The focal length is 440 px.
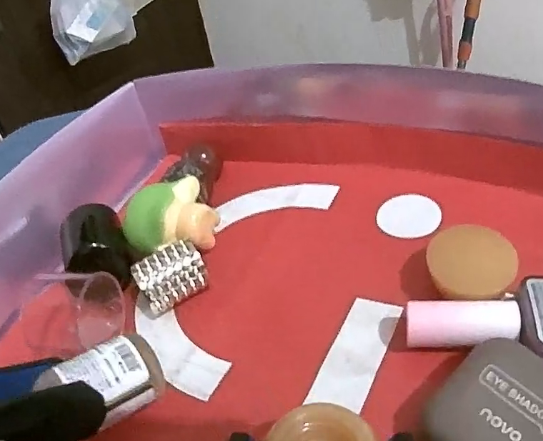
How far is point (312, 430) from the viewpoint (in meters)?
0.104

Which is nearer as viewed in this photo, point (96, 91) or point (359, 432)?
point (359, 432)

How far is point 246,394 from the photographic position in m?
0.151

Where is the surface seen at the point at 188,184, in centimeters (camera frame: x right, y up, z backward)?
(-4.1, 1.9, -21.5)

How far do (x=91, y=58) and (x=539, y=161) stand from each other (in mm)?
1078

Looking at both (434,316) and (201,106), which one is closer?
(434,316)

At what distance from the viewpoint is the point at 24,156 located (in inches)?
17.68

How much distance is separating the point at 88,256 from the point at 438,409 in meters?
0.164

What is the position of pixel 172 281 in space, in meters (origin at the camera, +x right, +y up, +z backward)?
(-0.043, -0.025, -0.185)

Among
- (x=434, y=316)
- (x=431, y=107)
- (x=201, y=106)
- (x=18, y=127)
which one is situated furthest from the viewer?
(x=18, y=127)

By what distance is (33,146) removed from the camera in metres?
0.469

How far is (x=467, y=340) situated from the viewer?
13.5 cm

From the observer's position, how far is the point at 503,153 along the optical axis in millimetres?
198

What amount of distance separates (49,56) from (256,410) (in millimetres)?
1015

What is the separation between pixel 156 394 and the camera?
144mm

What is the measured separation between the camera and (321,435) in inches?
4.05

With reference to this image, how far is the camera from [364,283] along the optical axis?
0.183m

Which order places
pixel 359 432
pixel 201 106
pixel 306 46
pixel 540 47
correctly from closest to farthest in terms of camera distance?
pixel 359 432, pixel 201 106, pixel 540 47, pixel 306 46

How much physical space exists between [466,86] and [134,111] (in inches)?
8.19

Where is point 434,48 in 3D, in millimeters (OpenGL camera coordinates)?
(442, 522, -1140)

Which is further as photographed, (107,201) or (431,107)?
(107,201)

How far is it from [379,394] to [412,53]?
4.071 feet

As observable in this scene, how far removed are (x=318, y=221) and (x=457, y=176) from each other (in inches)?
3.08
